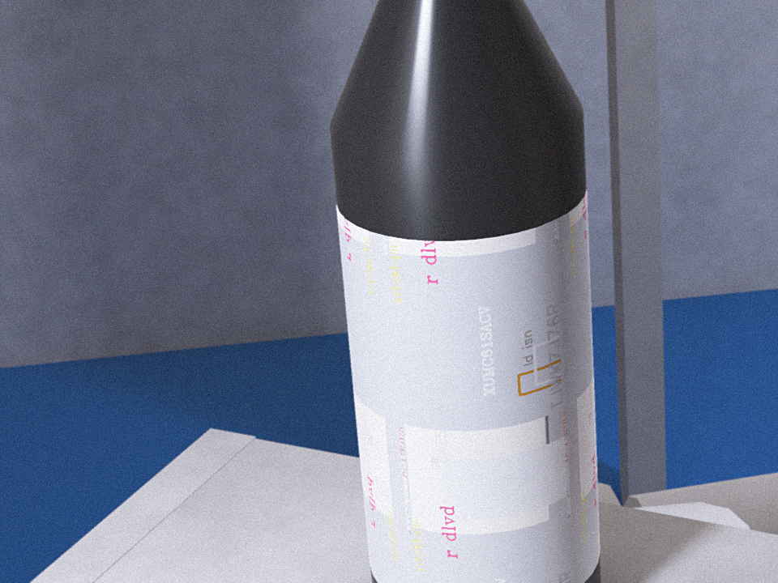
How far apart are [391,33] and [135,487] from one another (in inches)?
123.07

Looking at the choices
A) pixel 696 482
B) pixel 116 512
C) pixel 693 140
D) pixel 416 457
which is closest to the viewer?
pixel 416 457

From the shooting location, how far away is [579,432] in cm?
51.8

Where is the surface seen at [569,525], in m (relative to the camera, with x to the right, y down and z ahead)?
(0.048, 0.063, 0.524)

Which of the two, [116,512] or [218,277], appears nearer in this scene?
[116,512]

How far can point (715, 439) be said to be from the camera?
139.44 inches

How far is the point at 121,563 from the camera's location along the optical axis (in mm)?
593

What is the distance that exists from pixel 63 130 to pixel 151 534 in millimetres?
3315

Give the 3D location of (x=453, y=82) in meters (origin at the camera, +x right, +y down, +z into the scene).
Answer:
(0.016, -0.050, 0.472)

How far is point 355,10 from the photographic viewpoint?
3799mm

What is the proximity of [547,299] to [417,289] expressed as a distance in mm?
33

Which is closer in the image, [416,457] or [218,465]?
[416,457]

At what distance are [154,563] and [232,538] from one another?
0.026m

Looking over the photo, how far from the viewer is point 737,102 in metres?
3.939

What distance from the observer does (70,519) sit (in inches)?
135.96

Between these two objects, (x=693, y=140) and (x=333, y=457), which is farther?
(x=693, y=140)

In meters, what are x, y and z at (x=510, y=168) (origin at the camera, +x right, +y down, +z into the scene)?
(0.029, -0.030, 0.475)

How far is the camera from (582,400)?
51.7 centimetres

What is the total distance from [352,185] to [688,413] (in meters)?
3.210

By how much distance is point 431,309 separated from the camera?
48.9cm

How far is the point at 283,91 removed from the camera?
12.641ft

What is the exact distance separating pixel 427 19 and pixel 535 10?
11.158ft

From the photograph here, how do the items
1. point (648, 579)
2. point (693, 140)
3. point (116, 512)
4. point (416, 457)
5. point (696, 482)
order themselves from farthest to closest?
point (693, 140) > point (696, 482) > point (116, 512) > point (648, 579) > point (416, 457)
